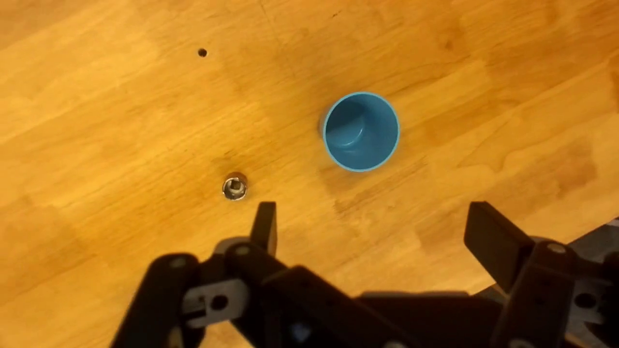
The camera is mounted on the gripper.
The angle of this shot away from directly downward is 15°.
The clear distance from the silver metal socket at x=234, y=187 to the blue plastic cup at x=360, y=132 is 9.6 centimeters.
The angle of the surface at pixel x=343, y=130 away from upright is 87°.
